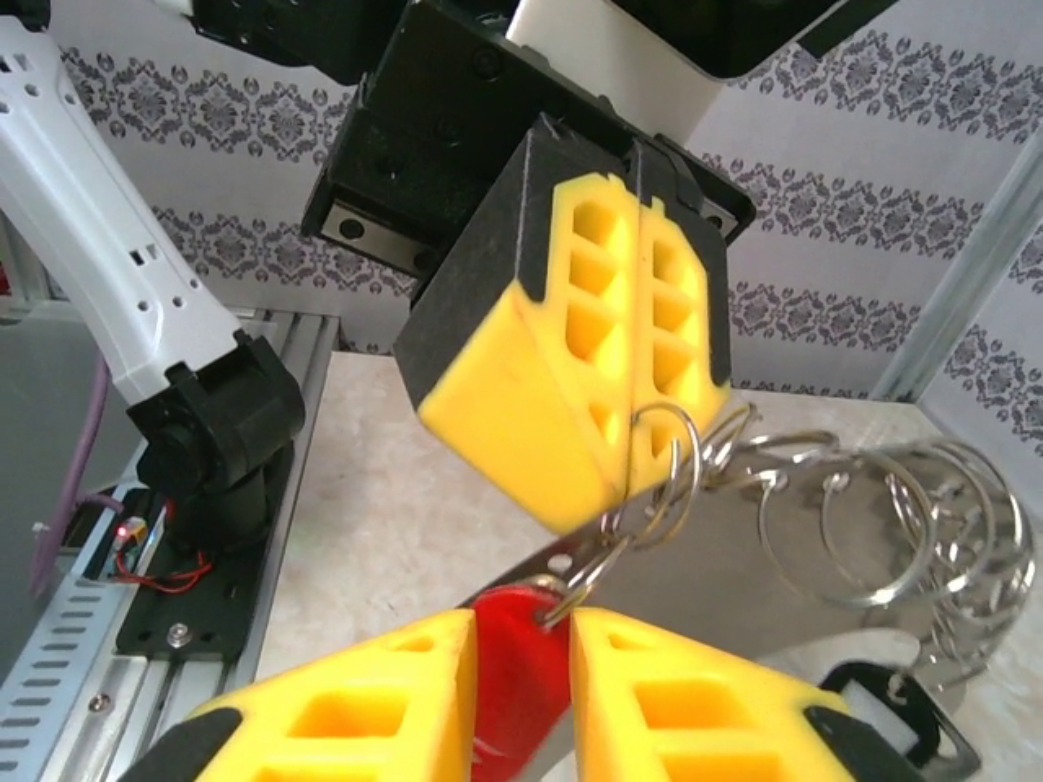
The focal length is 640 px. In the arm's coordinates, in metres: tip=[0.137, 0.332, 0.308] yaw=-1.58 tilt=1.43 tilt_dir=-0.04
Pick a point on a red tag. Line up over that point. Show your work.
Red tag: pixel (523, 658)
Going straight down, the gripper lands at: (503, 715)
Offset right in the image ≈ 0.002 m
Offset up in the image ≈ 0.006 m
Image right, in the arm's axes = (cos(yaw), sin(yaw)) = (cos(-1.58), sin(-1.58)) = (-0.009, -1.000)
Image up, in the arm's axes = (-sin(yaw), cos(yaw)) = (1.000, -0.009)
Move = offset right × image right + offset up × image up = 0.002 × (-0.009, -1.000) + 0.006 × (1.000, -0.009) = (0.006, -0.002) m
Target = tip + move = (0.137, 0.332) + (0.006, -0.002) = (0.143, 0.330) m
Distance to move = √(0.006² + (-0.002)²) = 0.006 m
Lined up before the move (within 0.02 m)? 0.006 < 0.02, so yes
